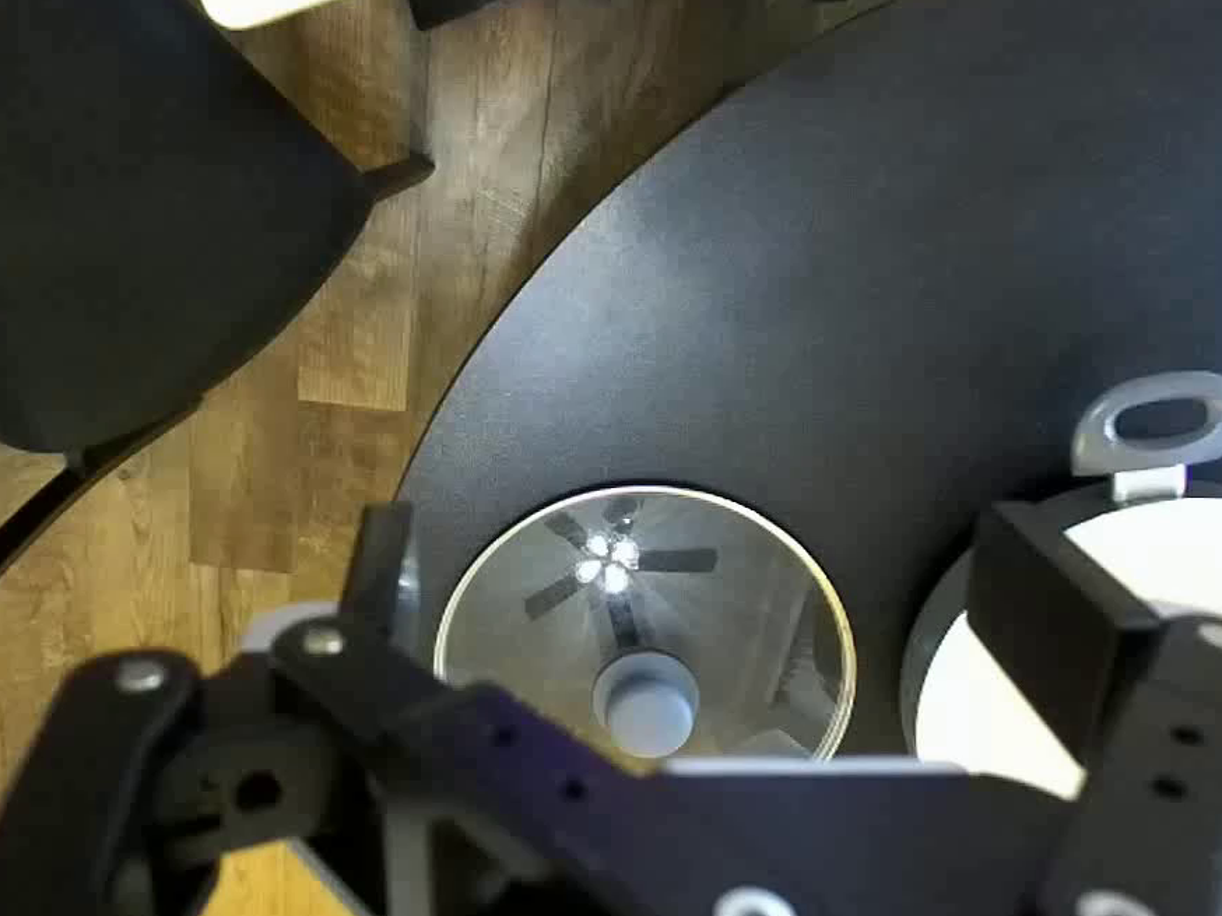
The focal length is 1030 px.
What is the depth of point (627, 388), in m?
0.610
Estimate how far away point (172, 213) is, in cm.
86.5
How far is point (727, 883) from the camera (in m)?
0.073
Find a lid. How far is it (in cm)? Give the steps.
Position in the image: (645, 607)
Endpoints: (441, 624), (847, 624)
Span in pixels = 847 − 441 = 406 px
Real span ≈ 25.6 cm
Distance = focal length × real span / span in pixels = 1030 × 25.6 / 406 = 64.9 cm
